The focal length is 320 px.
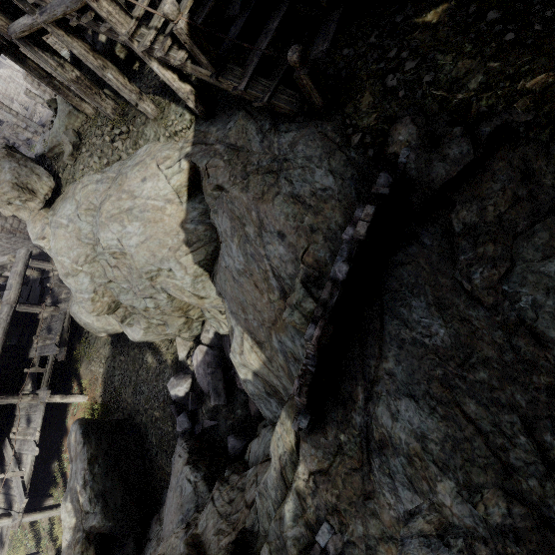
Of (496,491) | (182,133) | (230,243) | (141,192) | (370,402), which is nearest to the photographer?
(496,491)

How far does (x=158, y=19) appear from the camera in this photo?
18.6 feet

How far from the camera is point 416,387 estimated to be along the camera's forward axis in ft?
12.1

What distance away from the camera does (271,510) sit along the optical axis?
15.9ft

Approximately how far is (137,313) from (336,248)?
989cm

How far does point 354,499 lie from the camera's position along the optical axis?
3.74m

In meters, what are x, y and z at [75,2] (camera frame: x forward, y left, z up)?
(5.39, 3.56, 4.85)

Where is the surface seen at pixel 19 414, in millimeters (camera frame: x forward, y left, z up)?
(14724, 11564, -6100)

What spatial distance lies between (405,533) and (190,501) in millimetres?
7340

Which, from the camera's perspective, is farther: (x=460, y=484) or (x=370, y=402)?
(x=370, y=402)

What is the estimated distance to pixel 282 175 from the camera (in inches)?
223

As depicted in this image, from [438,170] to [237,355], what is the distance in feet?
16.8

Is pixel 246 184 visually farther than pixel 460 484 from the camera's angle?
Yes

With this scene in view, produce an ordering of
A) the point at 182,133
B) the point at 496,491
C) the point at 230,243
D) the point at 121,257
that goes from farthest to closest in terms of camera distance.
the point at 121,257, the point at 182,133, the point at 230,243, the point at 496,491

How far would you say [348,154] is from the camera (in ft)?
17.0

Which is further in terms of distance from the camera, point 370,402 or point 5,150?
point 5,150

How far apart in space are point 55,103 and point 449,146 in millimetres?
16994

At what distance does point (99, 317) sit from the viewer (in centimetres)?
1540

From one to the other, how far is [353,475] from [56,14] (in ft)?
30.6

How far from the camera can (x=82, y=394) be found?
55.2 ft

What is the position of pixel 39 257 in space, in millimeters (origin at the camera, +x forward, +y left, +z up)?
(23540, 17509, 1570)

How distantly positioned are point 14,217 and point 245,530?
2418cm

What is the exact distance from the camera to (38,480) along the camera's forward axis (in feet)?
54.1
